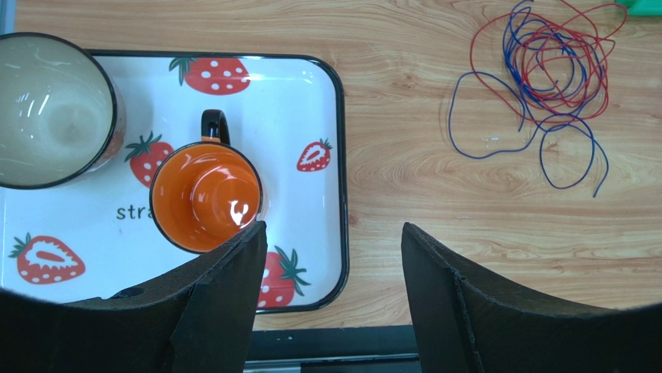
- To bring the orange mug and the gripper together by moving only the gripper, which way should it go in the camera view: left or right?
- Left
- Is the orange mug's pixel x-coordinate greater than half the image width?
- No
